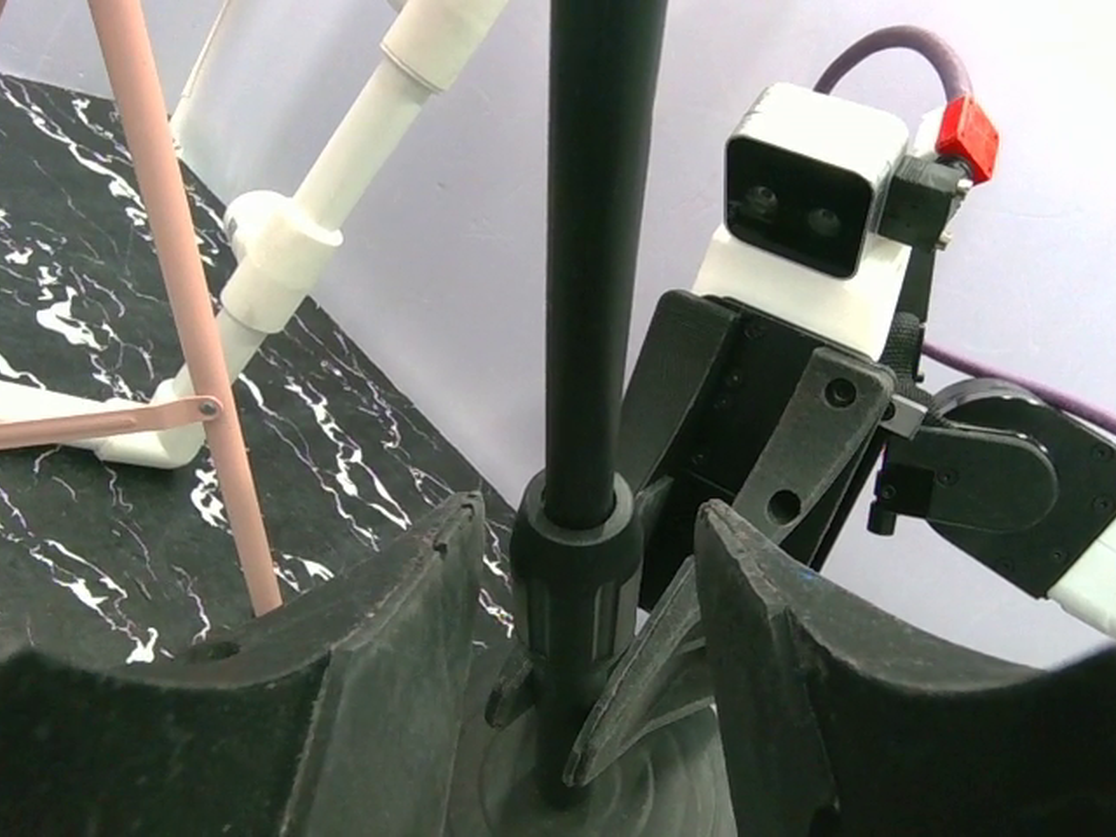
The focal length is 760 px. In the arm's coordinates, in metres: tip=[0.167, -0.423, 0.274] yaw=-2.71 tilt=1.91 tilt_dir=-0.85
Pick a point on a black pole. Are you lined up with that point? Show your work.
Black pole: pixel (593, 199)
Going straight down, the gripper lands: below the image
Offset right in the image ≈ -0.041 m
Offset up in the image ≈ -0.042 m (as if seen from straight overhead; perspective puts the point's pixel above the landing spot)
Image right, in the arm's axes = (cos(yaw), sin(yaw)) = (cos(-2.71), sin(-2.71)) = (-0.908, -0.418)
Image up, in the arm's axes = (-sin(yaw), cos(yaw)) = (0.418, -0.908)
Move = offset right × image right + offset up × image up = -0.041 × (-0.908, -0.418) + (-0.042) × (0.418, -0.908) = (0.020, 0.055) m
Target = tip + move = (0.167, -0.423) + (0.020, 0.055) = (0.187, -0.368) m
Distance to move = √(0.020² + 0.055²) = 0.059 m
Lined up (within 0.02 m)? 0.059 ≥ 0.02, so no
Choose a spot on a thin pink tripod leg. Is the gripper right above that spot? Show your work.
Thin pink tripod leg: pixel (183, 274)
Going straight down, the gripper lands: below the image
Offset right in the image ≈ -0.122 m
Offset up in the image ≈ 0.132 m
Image right, in the arm's axes = (cos(yaw), sin(yaw)) = (cos(-2.71), sin(-2.71)) = (-0.908, -0.418)
Image up, in the arm's axes = (-sin(yaw), cos(yaw)) = (0.418, -0.908)
Move = offset right × image right + offset up × image up = -0.122 × (-0.908, -0.418) + 0.132 × (0.418, -0.908) = (0.166, -0.069) m
Target = tip + move = (0.167, -0.423) + (0.166, -0.069) = (0.333, -0.492) m
Distance to move = √(0.166² + (-0.069)²) = 0.180 m
Lined up (within 0.02 m)? 0.180 ≥ 0.02, so no
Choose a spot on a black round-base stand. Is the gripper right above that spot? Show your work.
Black round-base stand: pixel (660, 794)
Going straight down, the gripper lands: below the image
Offset right in the image ≈ 0.082 m
Offset up in the image ≈ 0.023 m
Image right, in the arm's axes = (cos(yaw), sin(yaw)) = (cos(-2.71), sin(-2.71)) = (-0.908, -0.418)
Image up, in the arm's axes = (-sin(yaw), cos(yaw)) = (0.418, -0.908)
Move = offset right × image right + offset up × image up = 0.082 × (-0.908, -0.418) + 0.023 × (0.418, -0.908) = (-0.065, -0.055) m
Target = tip + move = (0.167, -0.423) + (-0.065, -0.055) = (0.102, -0.478) m
Distance to move = √((-0.065)² + (-0.055)²) = 0.085 m
Lined up (within 0.02 m)? 0.085 ≥ 0.02, so no
